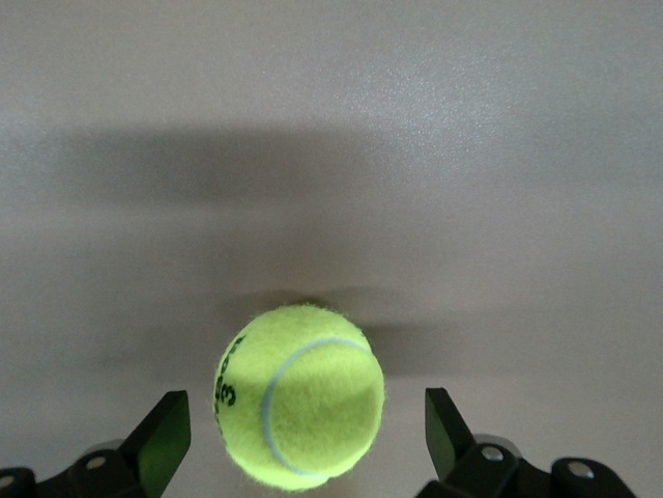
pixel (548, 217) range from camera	17.6 cm
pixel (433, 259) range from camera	18.1 cm
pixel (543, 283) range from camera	18.5 cm
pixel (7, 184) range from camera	16.8 cm
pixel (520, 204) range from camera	17.5 cm
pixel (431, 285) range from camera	18.4 cm
